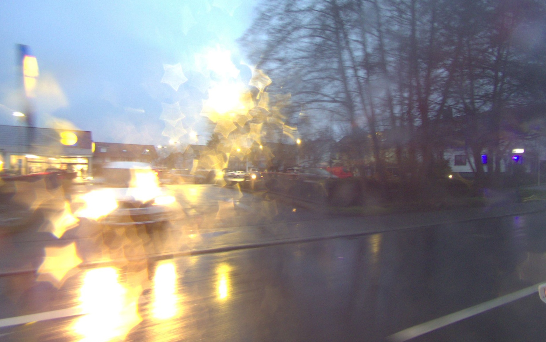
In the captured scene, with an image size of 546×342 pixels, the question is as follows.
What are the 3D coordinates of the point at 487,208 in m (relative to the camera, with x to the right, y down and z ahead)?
(8.63, 1.44, 11.49)

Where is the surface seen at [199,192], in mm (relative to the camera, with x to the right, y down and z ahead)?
(-3819, 1060, 14941)

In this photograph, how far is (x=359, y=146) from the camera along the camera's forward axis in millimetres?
14138

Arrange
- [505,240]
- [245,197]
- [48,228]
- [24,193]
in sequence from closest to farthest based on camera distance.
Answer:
1. [505,240]
2. [48,228]
3. [24,193]
4. [245,197]

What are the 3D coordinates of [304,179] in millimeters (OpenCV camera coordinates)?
(1287, 345, 11823)

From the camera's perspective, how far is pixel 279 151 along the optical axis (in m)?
17.3

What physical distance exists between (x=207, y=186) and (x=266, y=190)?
5791 mm

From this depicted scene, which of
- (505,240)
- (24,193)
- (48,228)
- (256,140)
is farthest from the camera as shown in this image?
(256,140)

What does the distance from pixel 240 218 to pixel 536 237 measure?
7.48m

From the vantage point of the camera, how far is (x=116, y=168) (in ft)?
27.2

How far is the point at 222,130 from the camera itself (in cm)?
1694

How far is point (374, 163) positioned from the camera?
14.0m

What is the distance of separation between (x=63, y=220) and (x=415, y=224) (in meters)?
9.98

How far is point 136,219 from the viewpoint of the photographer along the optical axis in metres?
6.76

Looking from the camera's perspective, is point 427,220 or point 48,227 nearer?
point 48,227

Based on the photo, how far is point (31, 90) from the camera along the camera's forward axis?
12.2 metres

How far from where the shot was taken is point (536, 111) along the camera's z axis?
1530 cm

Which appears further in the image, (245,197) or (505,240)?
(245,197)

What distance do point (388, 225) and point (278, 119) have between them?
628 cm

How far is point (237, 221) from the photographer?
8.54 m

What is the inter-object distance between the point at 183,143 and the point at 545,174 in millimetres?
52242

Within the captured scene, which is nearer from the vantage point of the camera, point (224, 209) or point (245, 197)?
point (224, 209)

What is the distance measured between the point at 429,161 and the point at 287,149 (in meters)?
8.03
